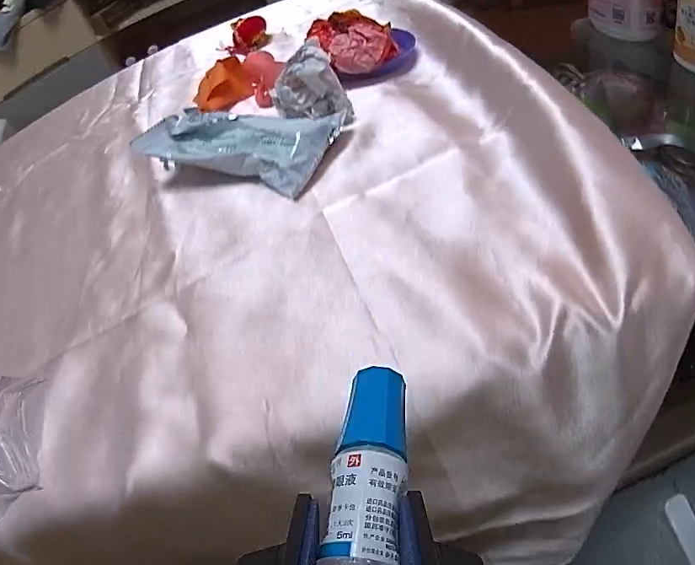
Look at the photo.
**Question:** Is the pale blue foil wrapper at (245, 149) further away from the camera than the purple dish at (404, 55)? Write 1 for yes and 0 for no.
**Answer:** 0

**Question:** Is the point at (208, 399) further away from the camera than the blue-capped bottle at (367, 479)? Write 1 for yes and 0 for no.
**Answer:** 1

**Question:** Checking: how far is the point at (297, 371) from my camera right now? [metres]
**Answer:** 0.200 m.

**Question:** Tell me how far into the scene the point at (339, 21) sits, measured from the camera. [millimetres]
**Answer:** 344 mm.

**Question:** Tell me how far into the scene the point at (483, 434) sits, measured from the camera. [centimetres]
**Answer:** 19.9 cm.

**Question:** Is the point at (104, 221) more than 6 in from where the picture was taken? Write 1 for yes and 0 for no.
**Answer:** 1

